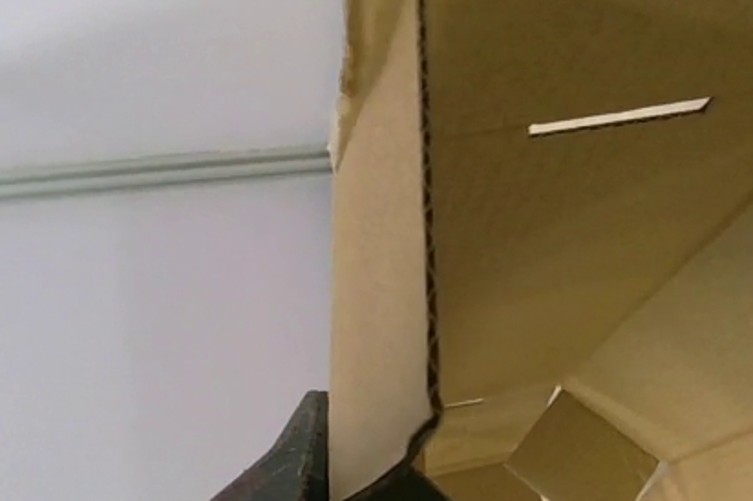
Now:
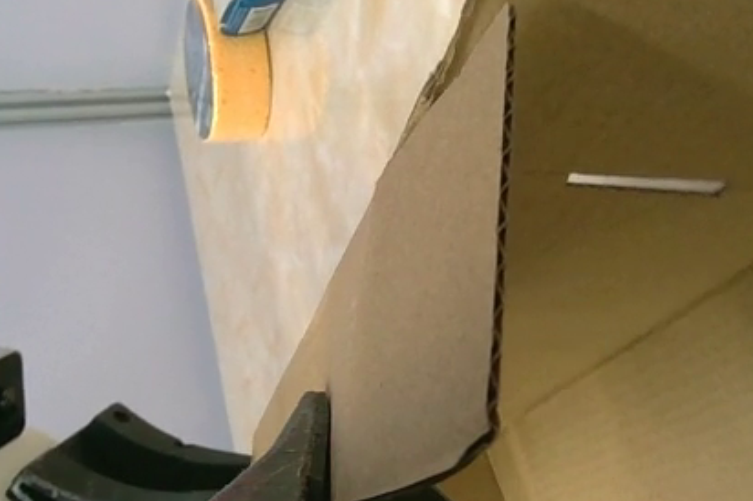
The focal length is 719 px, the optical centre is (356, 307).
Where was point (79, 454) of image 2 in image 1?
moved
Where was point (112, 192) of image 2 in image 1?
[275, 244]
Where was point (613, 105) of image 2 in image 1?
moved
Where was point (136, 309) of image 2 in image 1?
[296, 354]
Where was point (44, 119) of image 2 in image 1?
[216, 178]
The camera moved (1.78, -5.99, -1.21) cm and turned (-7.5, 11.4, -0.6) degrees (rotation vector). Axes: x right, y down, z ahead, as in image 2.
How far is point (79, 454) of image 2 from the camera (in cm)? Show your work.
Match in image 1: it moved, so can't triangulate
Estimated depth ≈ 30.4 cm
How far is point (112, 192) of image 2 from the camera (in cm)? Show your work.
Match in image 1: (275, 244)
Lens distortion: small
With the camera's turn undone = (275, 244) rotated by (7.5, -11.4, 0.6) degrees = (122, 140)
Disparity in y = 140 − 192 = -52 px
Pixels from centre = 140 − 307 = -167 px
Depth = (focal length × move down − pixels from centre × move ahead) ÷ disparity = (719 × (-5.99) − (-167) × (-1.21)) ÷ (-52) = (-4306.81 − 202.07) ÷ (-52) = -4508.88 ÷ (-52) = 86.7 cm
